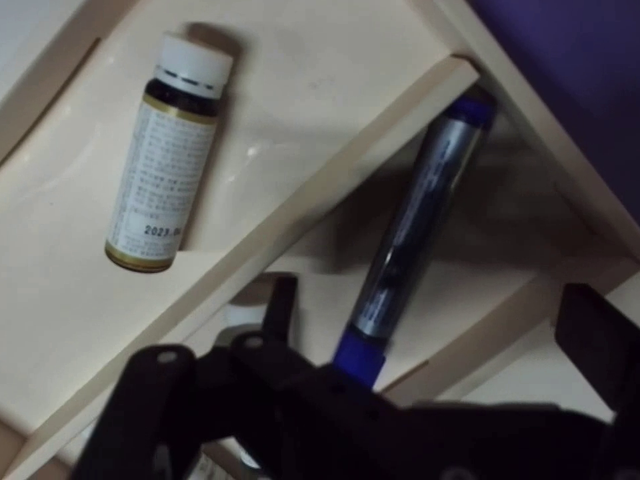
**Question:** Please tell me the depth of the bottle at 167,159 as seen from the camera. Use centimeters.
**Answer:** About 15.6 centimetres from the camera.

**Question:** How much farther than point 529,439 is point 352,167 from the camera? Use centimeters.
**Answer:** 7.6 centimetres behind.

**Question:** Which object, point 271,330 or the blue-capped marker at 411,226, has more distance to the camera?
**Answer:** The blue-capped marker at 411,226, it's more distant.

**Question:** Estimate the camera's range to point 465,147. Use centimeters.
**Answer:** Close to 15.8 centimetres.

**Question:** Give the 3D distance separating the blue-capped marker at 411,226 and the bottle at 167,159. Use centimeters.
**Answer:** It comes to 8.3 centimetres.

